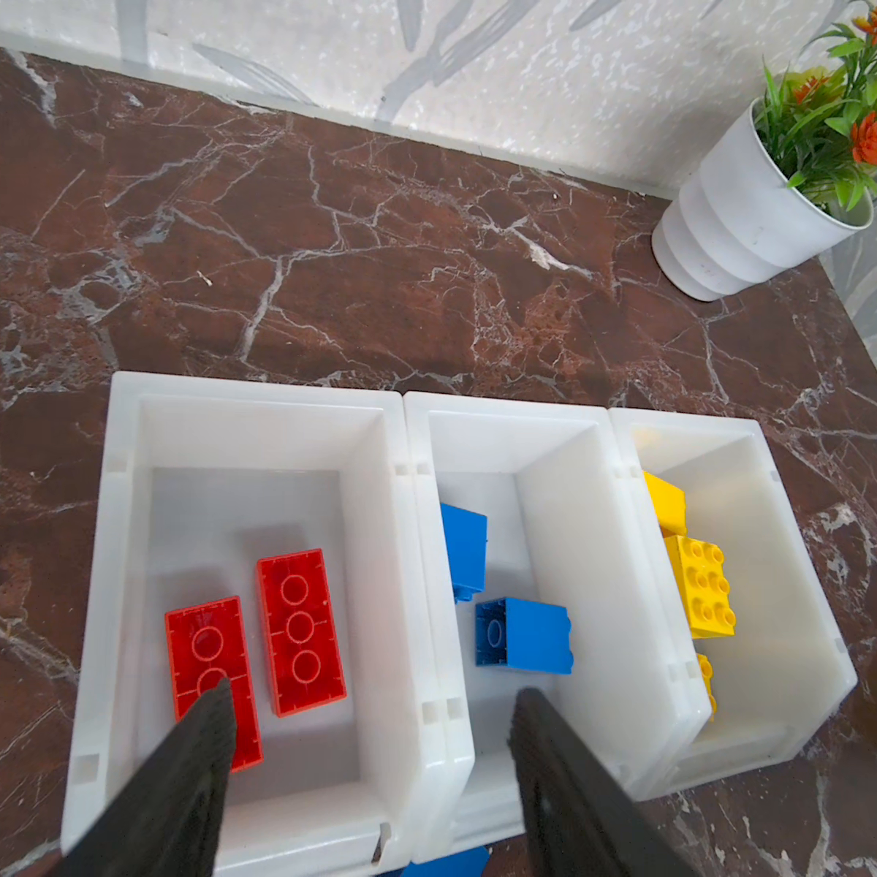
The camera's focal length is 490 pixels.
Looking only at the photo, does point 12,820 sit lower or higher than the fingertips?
lower
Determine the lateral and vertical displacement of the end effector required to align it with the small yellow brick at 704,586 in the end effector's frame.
18.8 cm to the right / 10.6 cm down
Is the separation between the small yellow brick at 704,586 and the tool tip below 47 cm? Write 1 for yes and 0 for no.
1
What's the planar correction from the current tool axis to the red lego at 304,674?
2.9 cm to the left / 10.4 cm down
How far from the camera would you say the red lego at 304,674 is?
22.5 cm
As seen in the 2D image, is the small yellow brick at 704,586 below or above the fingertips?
above
